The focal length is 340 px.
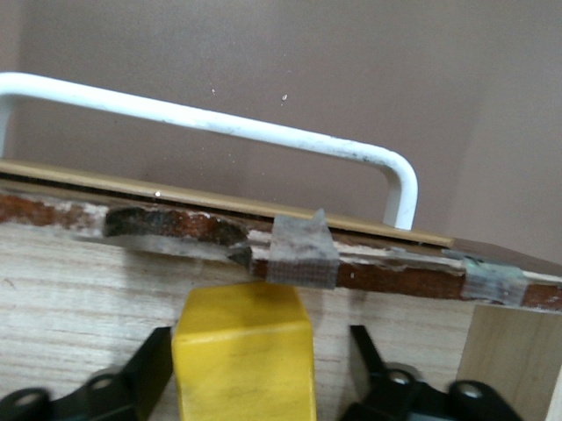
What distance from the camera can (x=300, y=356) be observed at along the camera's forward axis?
0.379 feet

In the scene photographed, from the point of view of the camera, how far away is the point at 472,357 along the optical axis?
0.579 ft

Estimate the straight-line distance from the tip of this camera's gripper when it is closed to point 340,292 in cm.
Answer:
4.4

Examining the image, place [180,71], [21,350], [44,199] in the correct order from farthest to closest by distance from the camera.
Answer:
[180,71] → [21,350] → [44,199]

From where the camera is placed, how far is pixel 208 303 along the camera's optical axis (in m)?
0.134

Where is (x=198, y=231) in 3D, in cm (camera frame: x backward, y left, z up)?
(-10.4, 2.6, -0.6)

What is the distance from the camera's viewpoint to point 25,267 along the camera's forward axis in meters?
0.148

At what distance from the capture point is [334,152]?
0.127 metres

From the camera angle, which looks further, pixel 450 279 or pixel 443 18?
pixel 443 18

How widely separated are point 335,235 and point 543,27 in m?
0.303

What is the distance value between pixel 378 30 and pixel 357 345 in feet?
0.774

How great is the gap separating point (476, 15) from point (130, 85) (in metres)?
0.274

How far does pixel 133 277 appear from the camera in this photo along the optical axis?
154 mm

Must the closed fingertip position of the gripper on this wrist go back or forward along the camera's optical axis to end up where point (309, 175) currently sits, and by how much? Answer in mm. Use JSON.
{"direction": "forward", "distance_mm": 113}

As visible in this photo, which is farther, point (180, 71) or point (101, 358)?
point (180, 71)

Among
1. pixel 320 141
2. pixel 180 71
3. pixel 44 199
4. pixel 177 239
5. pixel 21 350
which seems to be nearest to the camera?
pixel 44 199

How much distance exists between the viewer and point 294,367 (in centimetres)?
11.6

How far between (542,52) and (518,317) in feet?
0.807

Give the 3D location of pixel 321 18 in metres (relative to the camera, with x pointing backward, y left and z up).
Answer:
(-0.254, -0.029, 0.146)

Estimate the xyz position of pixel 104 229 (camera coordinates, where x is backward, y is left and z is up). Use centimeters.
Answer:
(-8.8, 4.6, -0.5)

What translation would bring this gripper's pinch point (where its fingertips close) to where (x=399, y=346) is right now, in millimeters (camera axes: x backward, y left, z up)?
(-13, -72, -11)

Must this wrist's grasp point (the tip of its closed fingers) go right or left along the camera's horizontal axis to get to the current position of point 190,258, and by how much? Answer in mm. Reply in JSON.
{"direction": "left", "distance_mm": 32}

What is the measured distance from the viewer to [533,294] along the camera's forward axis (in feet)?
0.343

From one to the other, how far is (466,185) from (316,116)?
14.7 centimetres

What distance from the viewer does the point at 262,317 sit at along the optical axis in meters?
0.119

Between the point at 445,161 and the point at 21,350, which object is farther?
the point at 445,161

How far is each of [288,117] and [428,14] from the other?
13.6 centimetres
